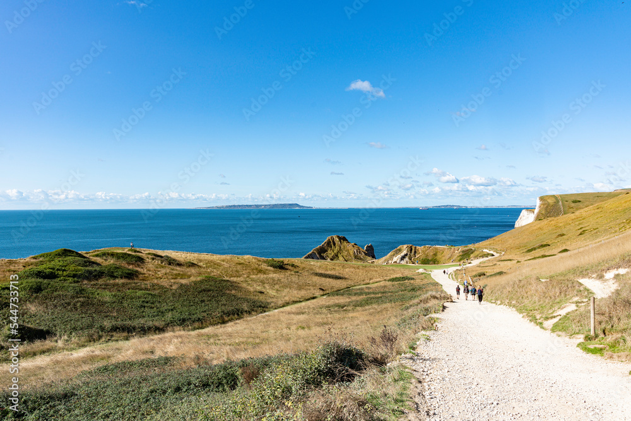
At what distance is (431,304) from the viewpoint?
23891 millimetres

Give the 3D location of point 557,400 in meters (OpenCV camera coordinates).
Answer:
(6.40, 5.03, 8.30)

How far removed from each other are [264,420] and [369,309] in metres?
23.1

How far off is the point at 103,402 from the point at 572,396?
14293mm

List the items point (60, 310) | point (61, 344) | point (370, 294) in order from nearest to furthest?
point (61, 344), point (60, 310), point (370, 294)

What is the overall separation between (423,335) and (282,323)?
1350cm

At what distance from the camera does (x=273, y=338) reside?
20.3 m

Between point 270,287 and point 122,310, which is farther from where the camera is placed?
point 270,287

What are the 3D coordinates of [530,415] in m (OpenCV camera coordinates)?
(5.25, 4.98, 7.63)

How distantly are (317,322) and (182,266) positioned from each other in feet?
93.8

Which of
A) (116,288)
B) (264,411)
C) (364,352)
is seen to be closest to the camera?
(264,411)

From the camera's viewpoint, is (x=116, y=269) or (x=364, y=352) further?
(x=116, y=269)

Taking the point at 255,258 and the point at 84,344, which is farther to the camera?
the point at 255,258

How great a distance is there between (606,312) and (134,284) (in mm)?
37716

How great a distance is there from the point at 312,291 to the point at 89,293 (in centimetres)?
2424

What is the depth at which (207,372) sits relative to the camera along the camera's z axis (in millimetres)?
12180

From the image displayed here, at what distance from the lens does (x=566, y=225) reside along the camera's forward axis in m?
71.5

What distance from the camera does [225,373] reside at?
12.0 metres

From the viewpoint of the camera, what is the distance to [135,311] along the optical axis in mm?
26891

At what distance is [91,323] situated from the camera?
23.0 meters

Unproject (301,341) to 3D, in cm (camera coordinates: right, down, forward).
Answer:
(-76, 732, 1758)

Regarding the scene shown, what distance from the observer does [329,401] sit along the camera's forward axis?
714cm

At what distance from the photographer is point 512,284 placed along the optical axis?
2595cm
